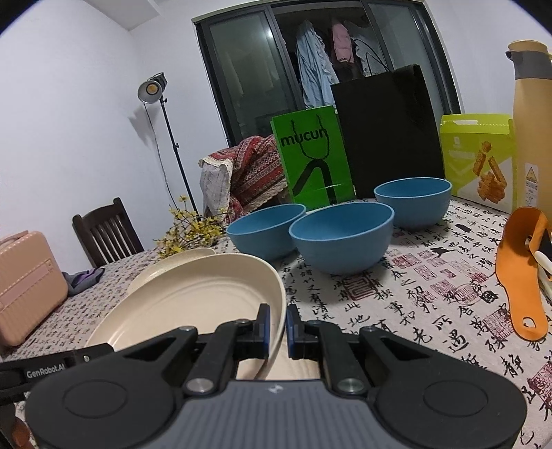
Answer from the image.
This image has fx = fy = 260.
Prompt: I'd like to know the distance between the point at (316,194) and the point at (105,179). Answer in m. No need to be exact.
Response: around 1.18 meters

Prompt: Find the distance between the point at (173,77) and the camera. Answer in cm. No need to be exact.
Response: around 158 centimeters

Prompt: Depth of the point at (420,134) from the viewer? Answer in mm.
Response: around 503 millimeters

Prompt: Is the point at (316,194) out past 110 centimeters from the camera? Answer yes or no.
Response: no

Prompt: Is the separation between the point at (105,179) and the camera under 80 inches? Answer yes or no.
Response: yes

